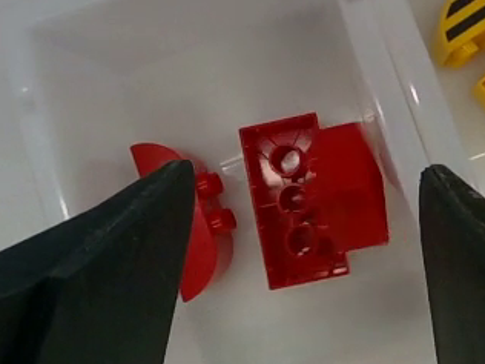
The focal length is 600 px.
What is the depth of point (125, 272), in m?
0.102
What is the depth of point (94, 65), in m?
0.235
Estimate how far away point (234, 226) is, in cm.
24.6
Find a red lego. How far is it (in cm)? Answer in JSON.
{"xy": [315, 178], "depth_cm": 20.2}
